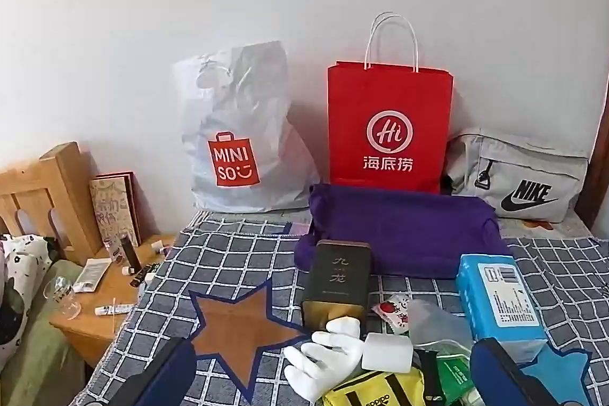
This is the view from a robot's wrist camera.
depth at the yellow pouch	0.314 m
the dark box located at (338, 284)–the white plush glove located at (323, 363) distance	0.101 m
camera-to-white plush glove distance	0.344 m
the white plush glove est. width	0.090 m
